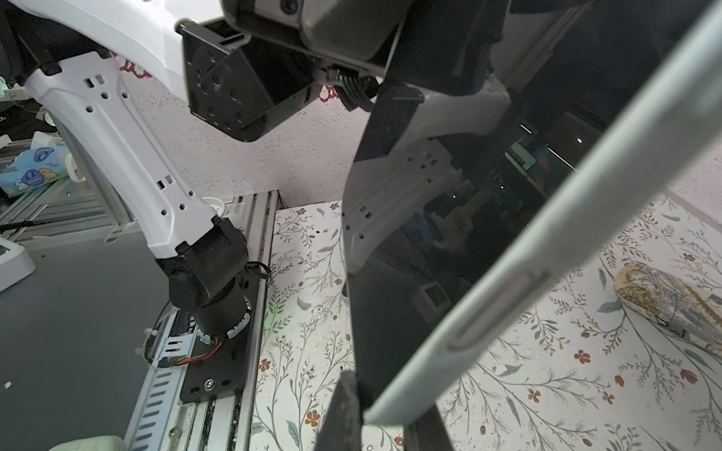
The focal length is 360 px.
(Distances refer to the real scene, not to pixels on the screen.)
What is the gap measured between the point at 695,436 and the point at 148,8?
0.570 metres

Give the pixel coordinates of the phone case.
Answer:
(628,190)

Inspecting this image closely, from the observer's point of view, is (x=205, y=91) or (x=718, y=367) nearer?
(x=205, y=91)

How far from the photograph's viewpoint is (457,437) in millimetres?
375

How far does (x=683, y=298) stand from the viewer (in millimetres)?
411

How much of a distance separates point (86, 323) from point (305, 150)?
42.3 centimetres

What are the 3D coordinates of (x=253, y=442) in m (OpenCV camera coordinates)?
(-0.108, 0.207, 0.403)

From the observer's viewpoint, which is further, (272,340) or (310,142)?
(310,142)

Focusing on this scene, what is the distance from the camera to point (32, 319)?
577 mm

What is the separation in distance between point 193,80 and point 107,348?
17.14 inches

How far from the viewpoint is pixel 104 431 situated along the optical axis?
435mm

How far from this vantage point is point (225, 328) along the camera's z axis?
482 millimetres

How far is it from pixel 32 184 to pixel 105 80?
745 mm

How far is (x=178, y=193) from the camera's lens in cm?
40.3

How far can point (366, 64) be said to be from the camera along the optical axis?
0.363ft

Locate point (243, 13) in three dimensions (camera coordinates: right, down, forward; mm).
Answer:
(-37, -64, 114)

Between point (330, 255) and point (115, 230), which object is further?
point (115, 230)

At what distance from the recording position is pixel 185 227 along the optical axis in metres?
0.407
